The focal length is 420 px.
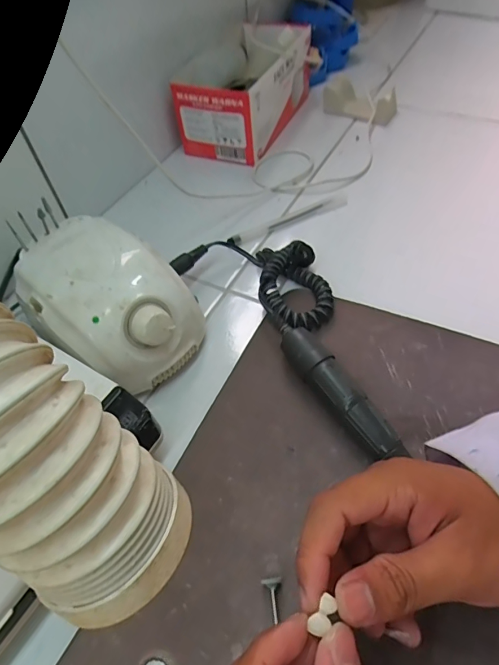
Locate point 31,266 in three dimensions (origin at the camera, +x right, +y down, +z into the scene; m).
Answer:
(-0.166, -0.050, 0.319)

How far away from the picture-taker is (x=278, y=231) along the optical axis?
17.80 inches

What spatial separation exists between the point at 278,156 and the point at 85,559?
1.699 feet

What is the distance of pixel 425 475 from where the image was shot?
20.1cm

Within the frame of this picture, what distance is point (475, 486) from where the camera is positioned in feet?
0.657

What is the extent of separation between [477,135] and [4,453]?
652mm

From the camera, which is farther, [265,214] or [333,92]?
[333,92]

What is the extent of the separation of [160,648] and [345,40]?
81.1 cm

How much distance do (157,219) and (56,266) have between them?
0.207 metres

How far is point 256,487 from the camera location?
0.283 m

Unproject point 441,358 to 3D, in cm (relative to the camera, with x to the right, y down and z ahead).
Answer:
(15.3, 2.1, 33.4)

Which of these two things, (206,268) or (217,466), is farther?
(206,268)

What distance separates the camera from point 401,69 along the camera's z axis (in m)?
0.846

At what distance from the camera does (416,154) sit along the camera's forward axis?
1.997ft

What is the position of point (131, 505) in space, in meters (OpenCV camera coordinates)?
(-0.041, 0.061, 0.148)

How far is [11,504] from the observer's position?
0.120 m

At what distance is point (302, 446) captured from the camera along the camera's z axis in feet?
0.981

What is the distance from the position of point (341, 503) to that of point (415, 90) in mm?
955

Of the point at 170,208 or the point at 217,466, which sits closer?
the point at 217,466

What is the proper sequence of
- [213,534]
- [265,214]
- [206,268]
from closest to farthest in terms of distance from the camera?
[213,534] < [206,268] < [265,214]

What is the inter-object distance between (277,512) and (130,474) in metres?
0.153

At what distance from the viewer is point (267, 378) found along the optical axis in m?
0.331

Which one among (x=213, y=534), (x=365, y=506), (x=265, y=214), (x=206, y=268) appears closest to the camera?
(x=365, y=506)
